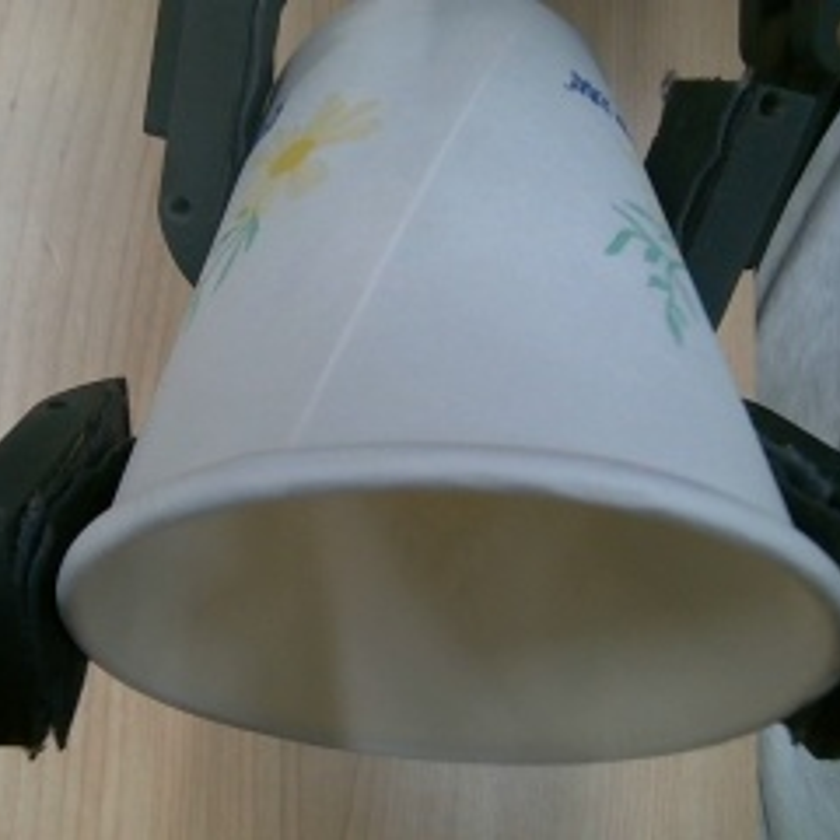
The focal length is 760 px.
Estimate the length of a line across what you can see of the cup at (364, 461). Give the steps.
Real size ≈ 6.4 cm
Edges: (62, 609), (697, 298)
Size in pixels = √((697 - 62)² + (609 - 298)²) = 707 px
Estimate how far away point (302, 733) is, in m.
0.09
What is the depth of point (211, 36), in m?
0.09
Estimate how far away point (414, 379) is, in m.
0.05
